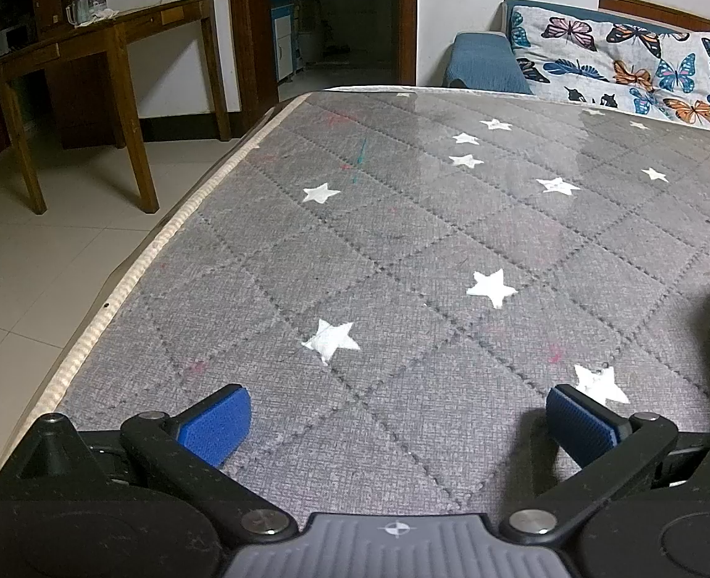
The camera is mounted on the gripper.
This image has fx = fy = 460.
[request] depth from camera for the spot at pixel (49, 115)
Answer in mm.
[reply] 2871 mm
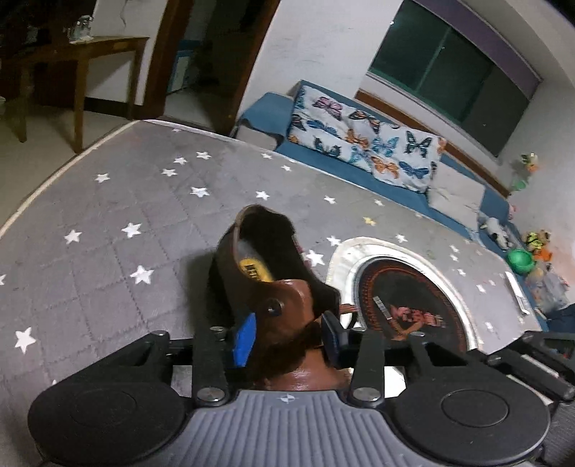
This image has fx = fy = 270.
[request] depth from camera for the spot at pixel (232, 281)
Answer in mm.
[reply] 207 mm
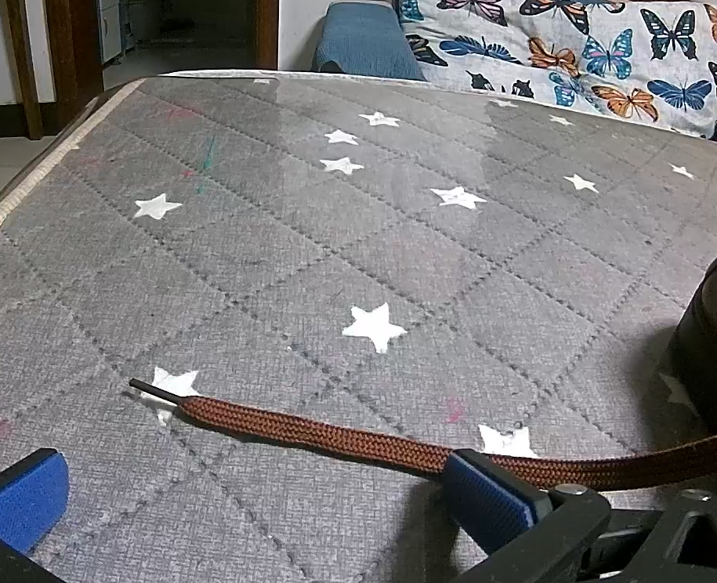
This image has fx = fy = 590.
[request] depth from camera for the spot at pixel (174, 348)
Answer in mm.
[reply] 190 mm
